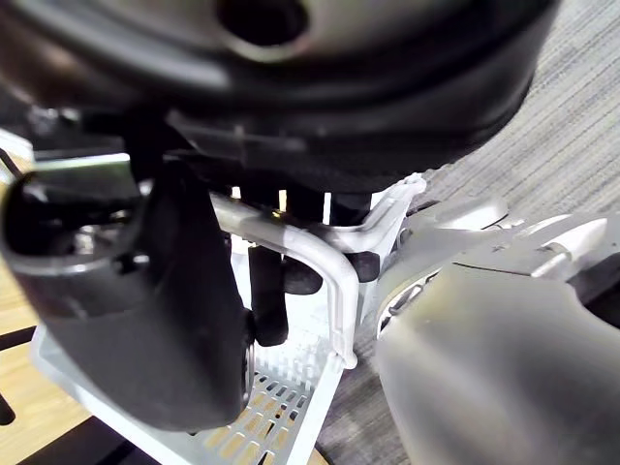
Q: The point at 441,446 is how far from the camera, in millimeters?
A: 95 mm
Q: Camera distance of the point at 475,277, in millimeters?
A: 141 mm
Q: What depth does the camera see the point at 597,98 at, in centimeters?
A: 53.7 cm
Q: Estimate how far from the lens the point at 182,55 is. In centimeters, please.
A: 3.9 cm
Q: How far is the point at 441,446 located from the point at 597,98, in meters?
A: 0.736 m
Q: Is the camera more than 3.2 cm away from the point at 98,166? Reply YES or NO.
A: YES
